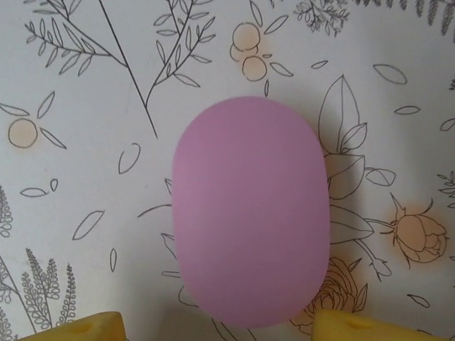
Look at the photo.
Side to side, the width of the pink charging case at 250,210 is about 4.0 centimetres.
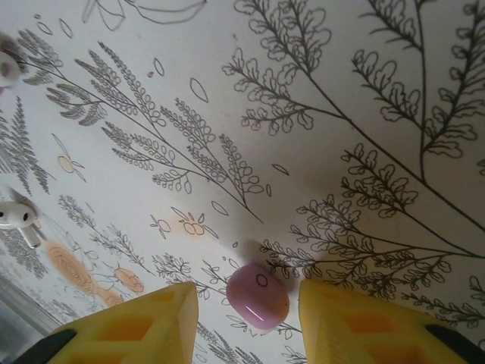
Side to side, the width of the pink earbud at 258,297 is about 2.2 centimetres.
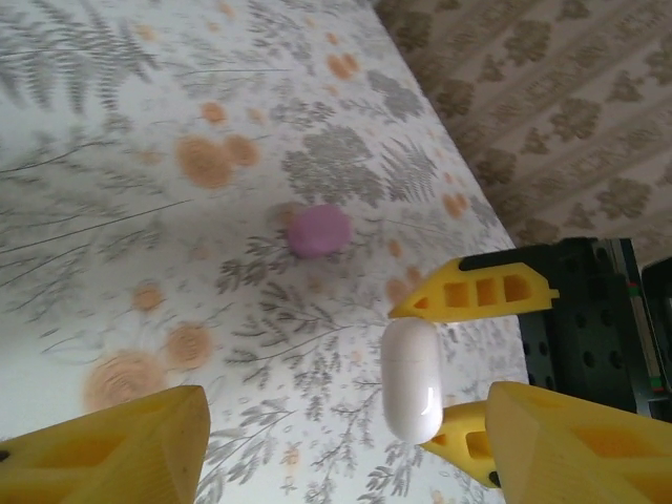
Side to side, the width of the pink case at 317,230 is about 4.2 centimetres.
